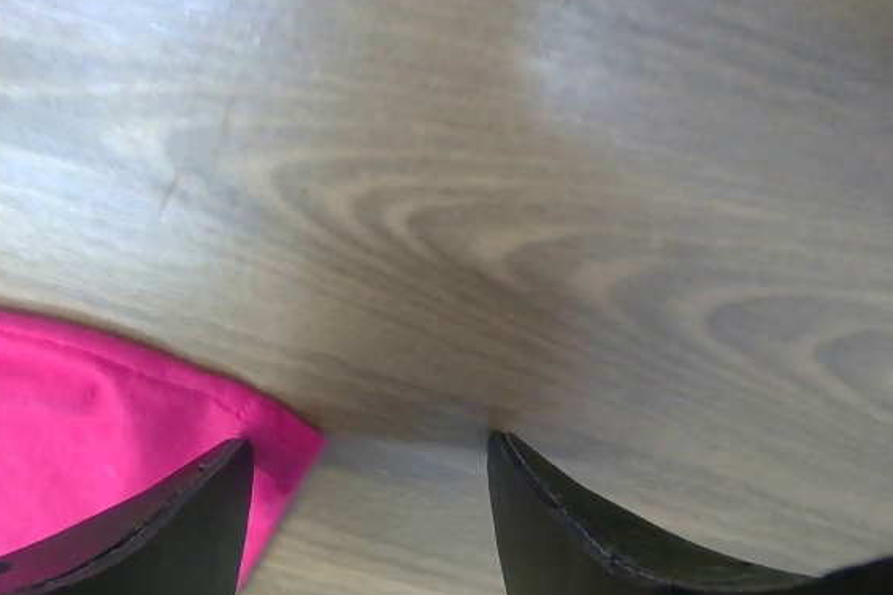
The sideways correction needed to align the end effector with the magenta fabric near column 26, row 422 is 9cm left.
